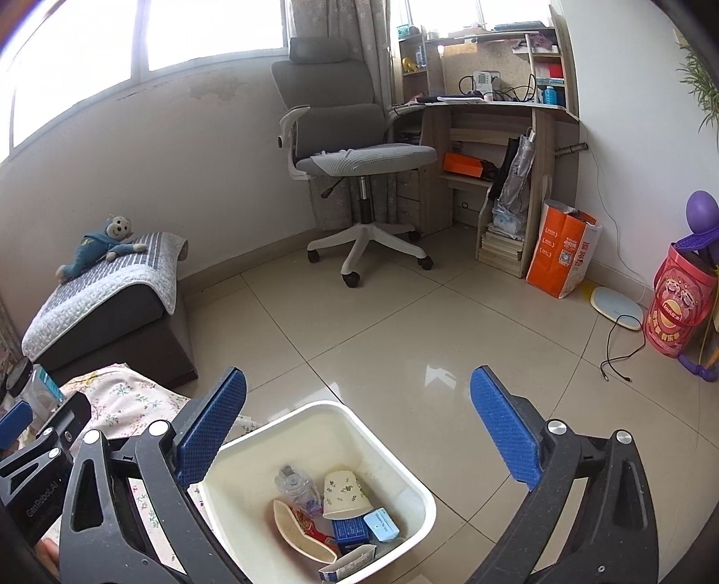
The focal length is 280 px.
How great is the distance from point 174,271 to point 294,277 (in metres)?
0.535

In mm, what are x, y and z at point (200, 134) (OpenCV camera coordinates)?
(-692, -691, 911)

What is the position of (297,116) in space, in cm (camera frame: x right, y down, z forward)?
(-21.6, -61.7, 80.5)

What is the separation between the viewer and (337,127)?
3.392 ft

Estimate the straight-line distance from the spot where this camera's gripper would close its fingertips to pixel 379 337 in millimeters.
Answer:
709

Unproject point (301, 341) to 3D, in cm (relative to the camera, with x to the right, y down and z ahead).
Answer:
(-18.2, 14.7, 84.5)

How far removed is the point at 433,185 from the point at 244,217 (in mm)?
965

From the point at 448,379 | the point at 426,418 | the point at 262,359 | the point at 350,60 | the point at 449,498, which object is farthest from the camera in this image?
the point at 350,60

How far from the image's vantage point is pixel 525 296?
0.913 m

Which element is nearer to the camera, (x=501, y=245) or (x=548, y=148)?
(x=548, y=148)

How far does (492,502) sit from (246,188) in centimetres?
142.4

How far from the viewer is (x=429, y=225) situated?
1433 mm

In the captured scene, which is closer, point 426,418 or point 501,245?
point 426,418

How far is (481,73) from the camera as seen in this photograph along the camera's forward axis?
948 mm

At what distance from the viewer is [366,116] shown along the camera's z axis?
107.6cm

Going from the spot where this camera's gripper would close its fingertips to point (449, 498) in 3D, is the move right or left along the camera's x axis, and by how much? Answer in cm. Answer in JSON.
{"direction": "right", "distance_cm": 17.4}

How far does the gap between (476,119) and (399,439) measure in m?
1.438

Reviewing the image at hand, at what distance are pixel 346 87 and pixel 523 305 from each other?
47.13 inches

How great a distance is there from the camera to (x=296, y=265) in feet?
4.213

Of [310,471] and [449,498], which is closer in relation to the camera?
[310,471]

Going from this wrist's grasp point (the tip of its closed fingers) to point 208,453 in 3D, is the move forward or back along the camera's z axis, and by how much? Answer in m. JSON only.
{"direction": "back", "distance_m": 0.059}

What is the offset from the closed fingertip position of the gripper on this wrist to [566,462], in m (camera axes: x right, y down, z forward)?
(0.053, 0.008, -0.082)

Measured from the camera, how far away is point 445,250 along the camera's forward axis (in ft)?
4.180

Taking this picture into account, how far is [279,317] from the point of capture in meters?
0.957

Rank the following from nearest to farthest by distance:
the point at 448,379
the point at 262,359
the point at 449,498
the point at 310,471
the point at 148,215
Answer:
1. the point at 310,471
2. the point at 449,498
3. the point at 448,379
4. the point at 262,359
5. the point at 148,215

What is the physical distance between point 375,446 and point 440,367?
46.8cm

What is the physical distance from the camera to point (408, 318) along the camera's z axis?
890 mm
